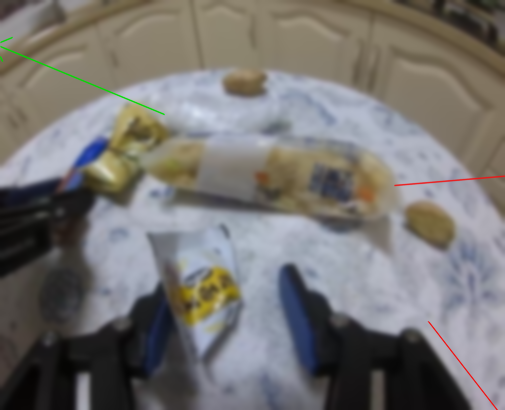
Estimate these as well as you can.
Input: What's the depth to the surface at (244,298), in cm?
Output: 12.0 cm
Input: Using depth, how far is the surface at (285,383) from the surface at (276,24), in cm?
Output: 86.9 cm
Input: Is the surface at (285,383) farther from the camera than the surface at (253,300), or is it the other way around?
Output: The surface at (253,300)
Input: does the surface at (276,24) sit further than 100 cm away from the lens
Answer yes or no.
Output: No
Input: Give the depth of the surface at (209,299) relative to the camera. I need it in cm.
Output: 10.2 cm
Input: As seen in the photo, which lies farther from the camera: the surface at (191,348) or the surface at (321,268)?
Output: The surface at (321,268)
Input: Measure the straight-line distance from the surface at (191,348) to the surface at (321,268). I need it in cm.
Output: 7.5 cm
